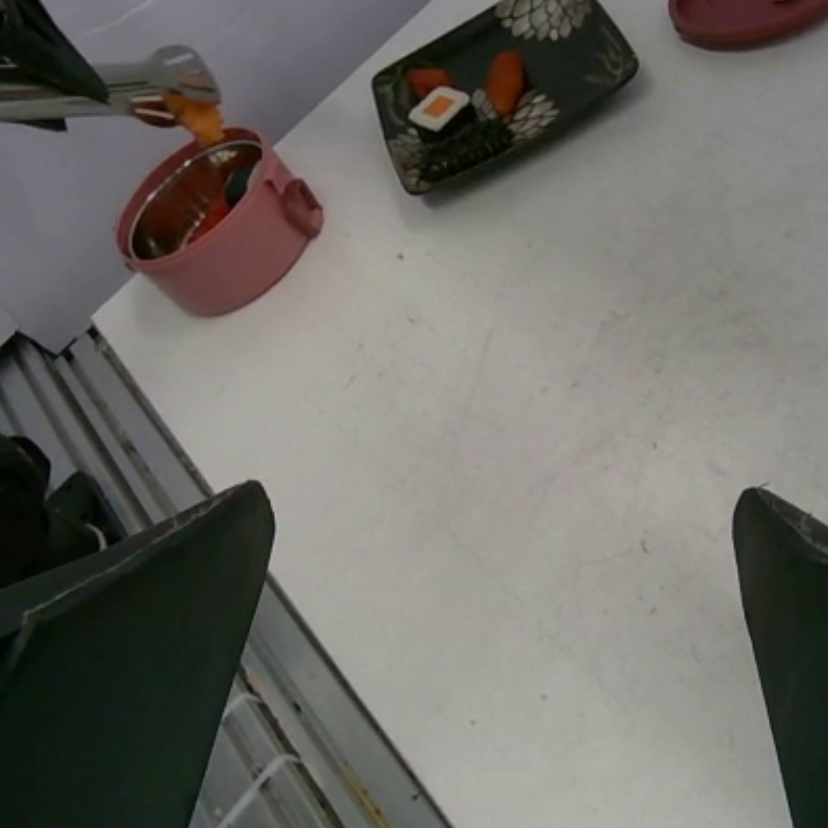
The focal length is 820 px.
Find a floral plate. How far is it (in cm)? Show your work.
Location: (579, 57)
Edge pixels: (389, 150), (609, 19)
Apparent size = √((609 - 389)² + (150 - 19)²) = 256 px
Actual size ≈ 19.5 cm
Depth = focal length · actual size / apparent size = 820 · 19.5 / 256 = 62.5 cm
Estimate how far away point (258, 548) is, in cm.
14.5
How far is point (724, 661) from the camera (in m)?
0.365
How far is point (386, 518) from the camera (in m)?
0.483
